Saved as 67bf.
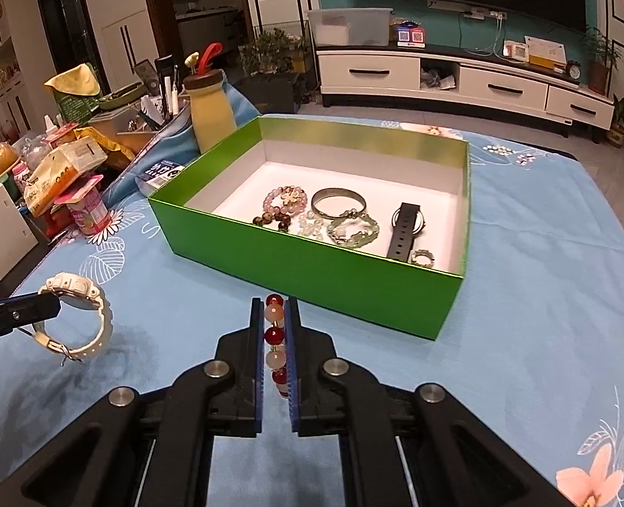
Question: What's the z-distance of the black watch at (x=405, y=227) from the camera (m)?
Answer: 0.272 metres.

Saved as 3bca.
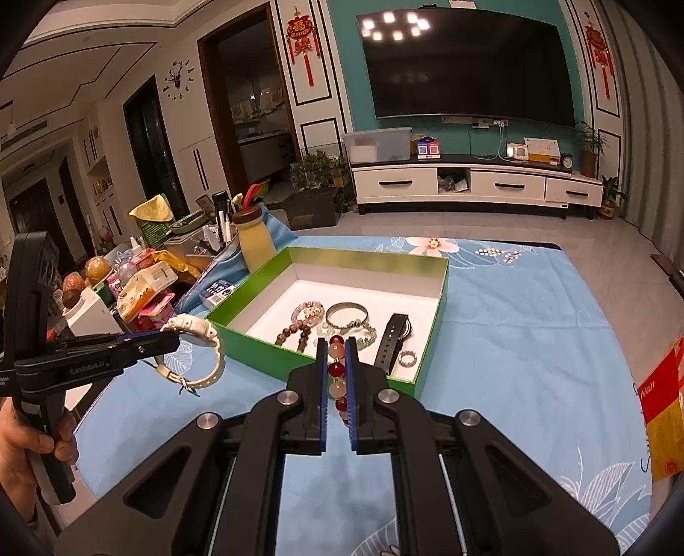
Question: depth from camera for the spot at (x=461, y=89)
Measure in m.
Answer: 1.392 metres.

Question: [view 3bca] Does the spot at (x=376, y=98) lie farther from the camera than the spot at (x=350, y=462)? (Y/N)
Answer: Y.

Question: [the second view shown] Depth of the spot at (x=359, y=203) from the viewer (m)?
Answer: 1.934 metres.

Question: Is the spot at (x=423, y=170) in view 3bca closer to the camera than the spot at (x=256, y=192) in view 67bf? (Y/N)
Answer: N.

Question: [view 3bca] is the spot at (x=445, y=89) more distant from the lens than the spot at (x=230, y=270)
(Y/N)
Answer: Y.

